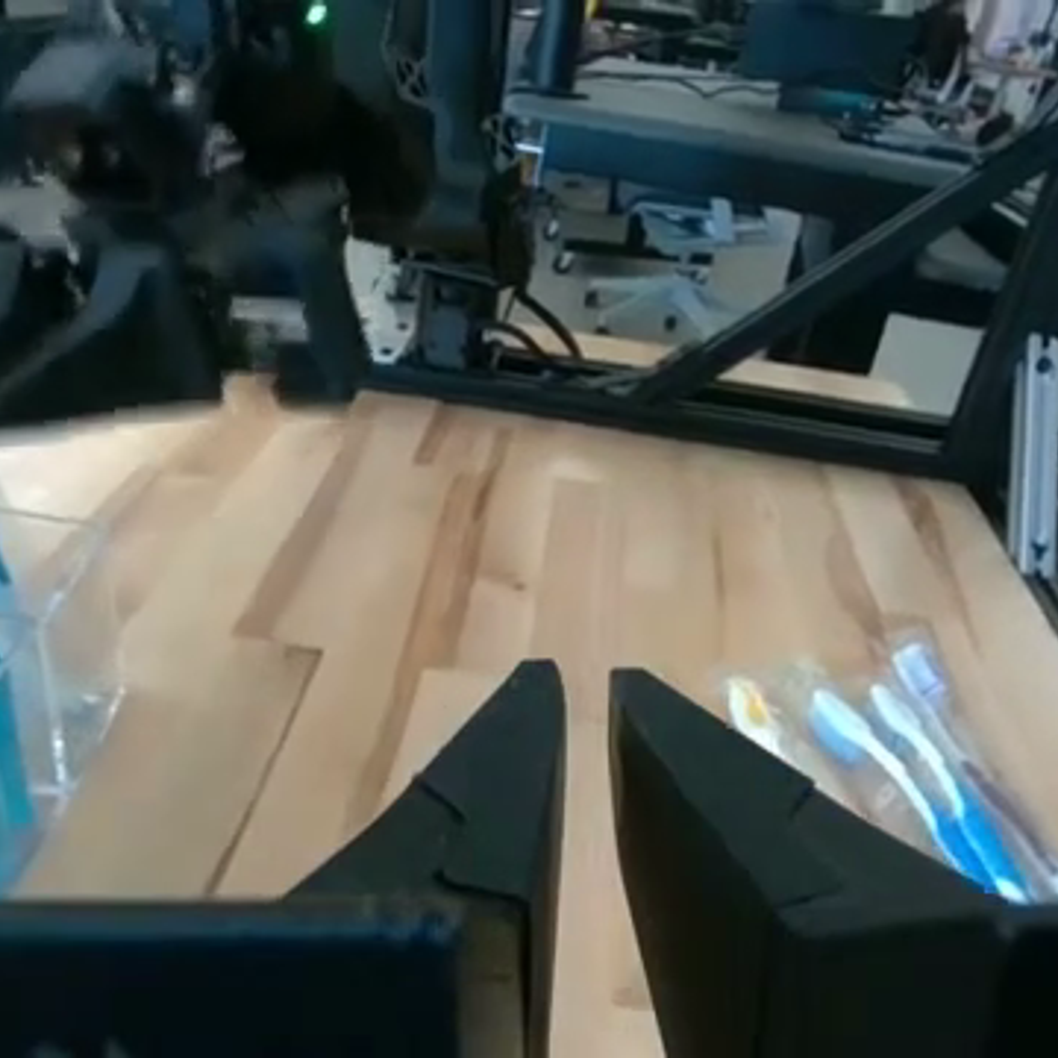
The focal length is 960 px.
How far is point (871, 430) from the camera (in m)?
0.67
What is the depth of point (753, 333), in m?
0.61
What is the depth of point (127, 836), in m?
0.32
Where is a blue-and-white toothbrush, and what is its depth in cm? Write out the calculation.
Location: (839, 730)
Opposite edges: (813, 702), (995, 885)
Size in the image = sqrt((995 - 813)^2 + (885 - 702)^2) = 258 px
True size: about 9.9 cm
Depth = focal length * true size / size in the image = 960 * 9.9 / 258 = 36.8 cm
